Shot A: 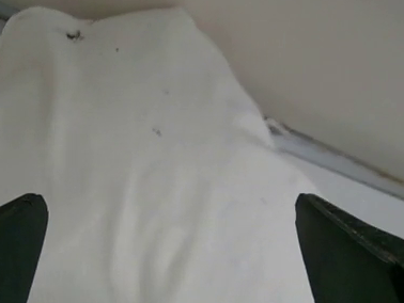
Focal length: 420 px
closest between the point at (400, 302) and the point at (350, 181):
point at (400, 302)
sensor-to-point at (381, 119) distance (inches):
20.8
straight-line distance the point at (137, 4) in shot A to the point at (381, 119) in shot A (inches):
12.9
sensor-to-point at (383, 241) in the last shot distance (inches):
3.9
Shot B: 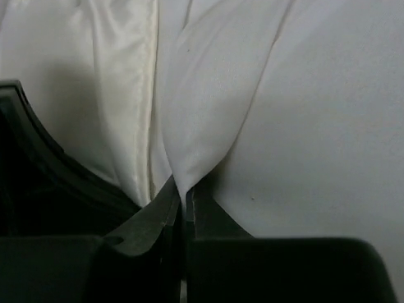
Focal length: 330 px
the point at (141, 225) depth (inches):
3.4
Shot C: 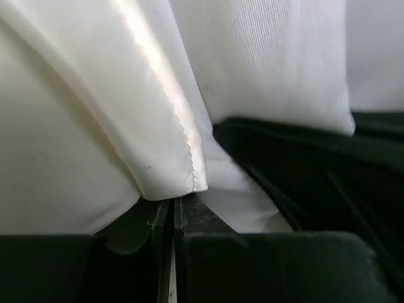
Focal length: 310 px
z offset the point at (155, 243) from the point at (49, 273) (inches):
2.0
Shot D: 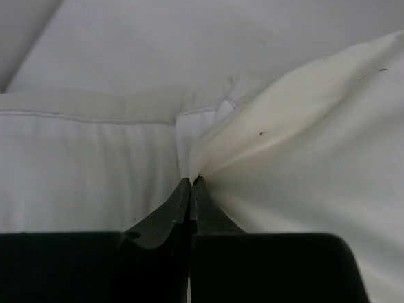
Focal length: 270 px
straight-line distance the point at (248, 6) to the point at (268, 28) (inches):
1.9
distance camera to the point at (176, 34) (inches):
18.1
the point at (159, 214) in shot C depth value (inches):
3.8
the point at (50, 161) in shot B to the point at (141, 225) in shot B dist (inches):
2.5
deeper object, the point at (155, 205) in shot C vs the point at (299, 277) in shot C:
point at (155, 205) in shot C
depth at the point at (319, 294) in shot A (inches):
5.0
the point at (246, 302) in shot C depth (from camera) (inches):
1.2
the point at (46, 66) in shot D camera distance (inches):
22.9
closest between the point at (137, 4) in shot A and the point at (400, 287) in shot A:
point at (400, 287) in shot A
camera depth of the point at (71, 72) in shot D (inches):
21.7
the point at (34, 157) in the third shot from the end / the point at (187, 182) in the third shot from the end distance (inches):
2.4
